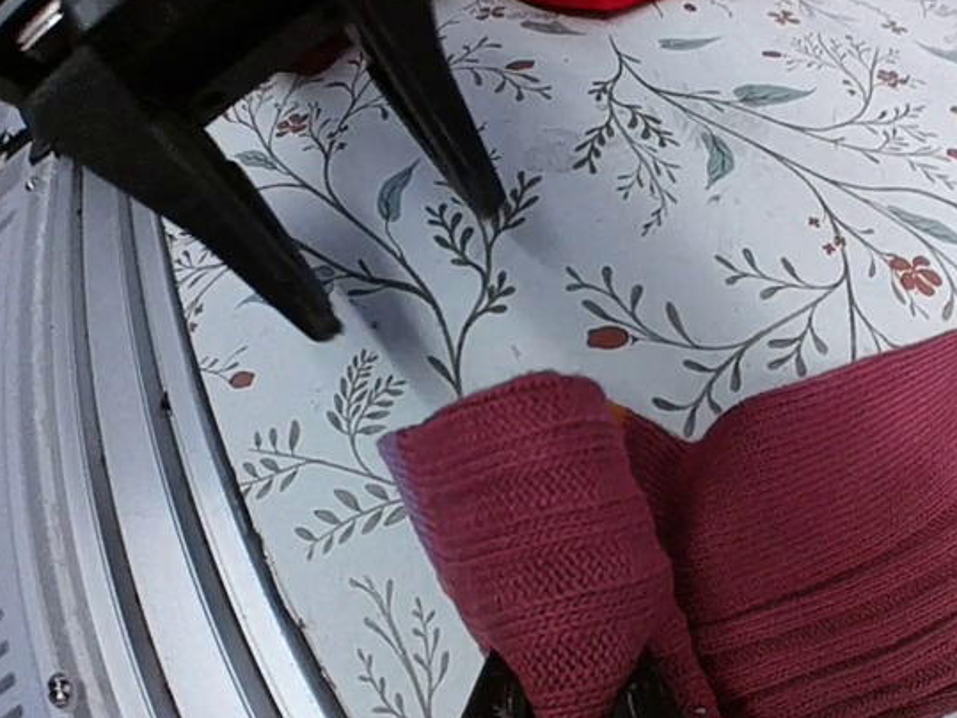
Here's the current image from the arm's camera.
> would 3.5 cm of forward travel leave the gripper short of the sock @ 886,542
nope
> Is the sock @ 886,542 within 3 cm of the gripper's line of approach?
nope
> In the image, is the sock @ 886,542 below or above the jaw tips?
above
